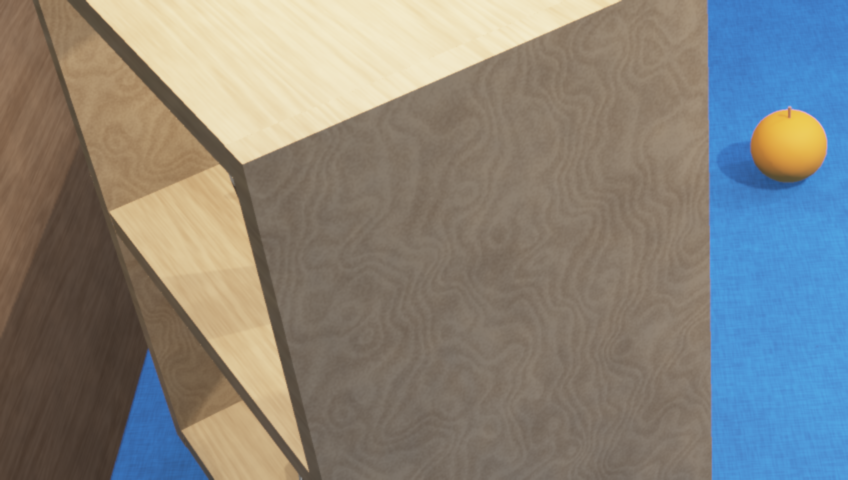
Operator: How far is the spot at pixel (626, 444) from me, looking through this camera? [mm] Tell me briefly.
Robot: Maybe 830 mm.
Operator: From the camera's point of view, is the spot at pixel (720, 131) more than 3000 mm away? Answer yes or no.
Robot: No.
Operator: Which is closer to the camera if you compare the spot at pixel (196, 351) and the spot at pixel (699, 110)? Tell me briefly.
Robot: The spot at pixel (699, 110), it seems.
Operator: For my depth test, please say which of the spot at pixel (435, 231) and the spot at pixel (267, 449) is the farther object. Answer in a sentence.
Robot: My answer is the spot at pixel (267, 449).
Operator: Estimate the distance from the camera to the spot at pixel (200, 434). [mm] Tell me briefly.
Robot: Somewhere near 1056 mm.
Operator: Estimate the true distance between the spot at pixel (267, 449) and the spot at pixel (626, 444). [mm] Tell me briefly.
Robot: Close to 308 mm.
